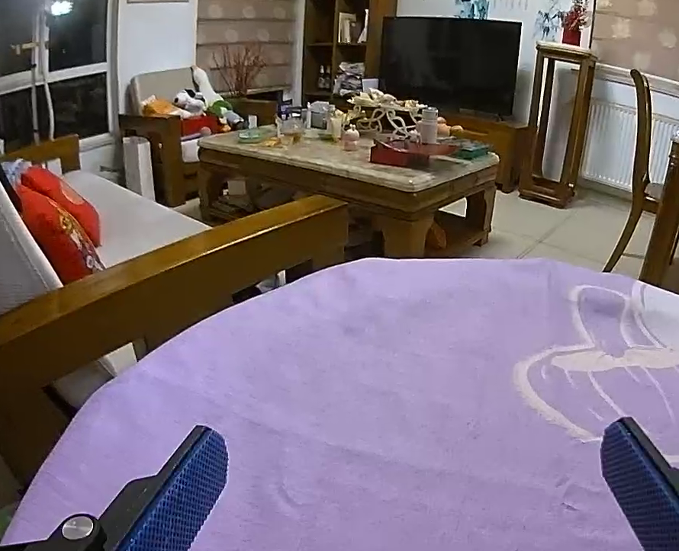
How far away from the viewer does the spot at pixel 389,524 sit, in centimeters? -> 19.3 cm
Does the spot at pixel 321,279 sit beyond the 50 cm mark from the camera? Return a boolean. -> false
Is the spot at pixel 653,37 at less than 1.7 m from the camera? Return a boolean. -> false
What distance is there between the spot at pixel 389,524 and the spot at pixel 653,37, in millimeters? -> 3735 mm
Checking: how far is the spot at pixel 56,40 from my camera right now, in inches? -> 102.1 in
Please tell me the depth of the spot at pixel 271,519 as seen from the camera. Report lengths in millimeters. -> 194 mm
